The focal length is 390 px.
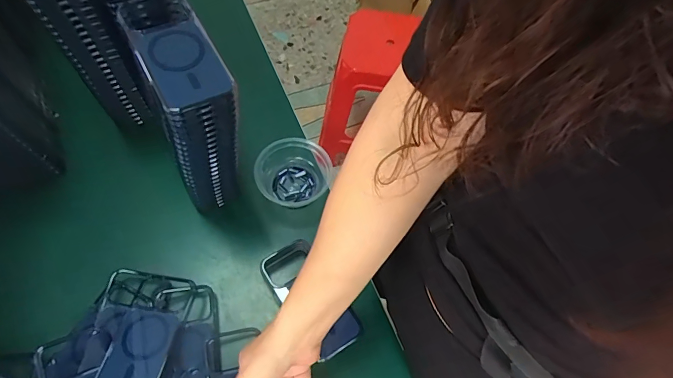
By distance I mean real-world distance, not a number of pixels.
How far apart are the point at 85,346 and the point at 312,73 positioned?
1496 millimetres

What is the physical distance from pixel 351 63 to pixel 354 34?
0.099 metres

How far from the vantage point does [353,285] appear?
0.350m

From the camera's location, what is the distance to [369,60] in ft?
3.928

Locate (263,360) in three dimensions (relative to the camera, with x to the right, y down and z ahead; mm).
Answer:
(-70, 164, 362)

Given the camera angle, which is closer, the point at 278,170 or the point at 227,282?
the point at 227,282

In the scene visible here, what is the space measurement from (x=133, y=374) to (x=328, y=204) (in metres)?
0.318

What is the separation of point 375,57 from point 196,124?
0.911 meters

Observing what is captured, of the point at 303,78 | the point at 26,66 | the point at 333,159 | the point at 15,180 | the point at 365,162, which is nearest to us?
the point at 365,162

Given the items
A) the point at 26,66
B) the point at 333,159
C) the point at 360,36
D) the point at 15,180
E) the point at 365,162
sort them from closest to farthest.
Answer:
the point at 365,162 → the point at 15,180 → the point at 26,66 → the point at 360,36 → the point at 333,159

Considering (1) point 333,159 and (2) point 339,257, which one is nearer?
(2) point 339,257

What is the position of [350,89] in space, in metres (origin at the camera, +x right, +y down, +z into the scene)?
(0.043, -0.310, 1.227)

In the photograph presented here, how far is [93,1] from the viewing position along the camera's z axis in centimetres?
44.6

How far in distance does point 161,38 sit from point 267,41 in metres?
1.501

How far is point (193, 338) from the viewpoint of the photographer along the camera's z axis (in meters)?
0.469

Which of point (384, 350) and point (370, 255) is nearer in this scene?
point (370, 255)

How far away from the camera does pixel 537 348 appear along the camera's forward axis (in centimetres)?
27.9

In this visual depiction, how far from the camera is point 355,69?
1191 mm

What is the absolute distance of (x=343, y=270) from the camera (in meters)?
0.335

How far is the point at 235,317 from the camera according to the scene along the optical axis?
1.635 feet

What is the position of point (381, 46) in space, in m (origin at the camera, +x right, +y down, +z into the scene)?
(0.134, -0.432, 1.212)

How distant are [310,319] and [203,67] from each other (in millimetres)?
270

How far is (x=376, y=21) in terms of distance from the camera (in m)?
1.238
